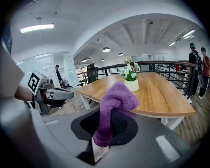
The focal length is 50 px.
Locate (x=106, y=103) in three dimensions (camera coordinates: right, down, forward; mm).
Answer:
(2, 42, 97)

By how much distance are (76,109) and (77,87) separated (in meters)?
1.85

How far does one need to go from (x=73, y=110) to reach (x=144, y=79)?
73.06 inches

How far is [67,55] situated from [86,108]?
11.414 ft

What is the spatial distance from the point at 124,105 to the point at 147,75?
86.6cm

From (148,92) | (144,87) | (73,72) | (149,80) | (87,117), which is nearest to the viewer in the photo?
(87,117)

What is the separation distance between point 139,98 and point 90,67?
1535 mm

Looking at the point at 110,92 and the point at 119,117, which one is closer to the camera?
the point at 119,117

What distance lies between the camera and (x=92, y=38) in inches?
57.71

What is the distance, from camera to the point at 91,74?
1.51 metres

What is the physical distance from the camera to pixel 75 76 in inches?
104.91

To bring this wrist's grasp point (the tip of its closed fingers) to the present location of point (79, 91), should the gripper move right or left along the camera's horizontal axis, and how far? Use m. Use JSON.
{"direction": "left", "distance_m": 0.299}

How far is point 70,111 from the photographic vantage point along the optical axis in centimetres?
119.8

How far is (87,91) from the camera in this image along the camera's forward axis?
0.48 meters

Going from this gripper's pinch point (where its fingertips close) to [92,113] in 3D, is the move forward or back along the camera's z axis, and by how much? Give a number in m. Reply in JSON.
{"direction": "back", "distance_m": 0.033}

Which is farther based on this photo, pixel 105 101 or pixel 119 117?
pixel 105 101

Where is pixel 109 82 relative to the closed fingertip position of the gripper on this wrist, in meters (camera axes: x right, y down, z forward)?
(0.054, -0.060, 0.531)

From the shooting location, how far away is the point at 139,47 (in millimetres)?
3923

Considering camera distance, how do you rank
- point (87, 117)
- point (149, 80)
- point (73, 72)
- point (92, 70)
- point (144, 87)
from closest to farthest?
point (87, 117), point (144, 87), point (149, 80), point (92, 70), point (73, 72)

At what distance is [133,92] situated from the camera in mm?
320

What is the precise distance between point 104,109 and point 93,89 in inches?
16.87

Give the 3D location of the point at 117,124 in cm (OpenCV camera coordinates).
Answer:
(2.1, 7.4, 7.3)

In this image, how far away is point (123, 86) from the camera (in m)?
0.10

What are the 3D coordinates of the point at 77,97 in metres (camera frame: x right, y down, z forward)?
(-1.243, 0.651, 2.000)

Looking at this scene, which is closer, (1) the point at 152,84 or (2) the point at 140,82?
(1) the point at 152,84

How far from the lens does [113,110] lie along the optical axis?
0.291 ft

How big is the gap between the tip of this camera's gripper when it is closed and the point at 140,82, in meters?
0.51
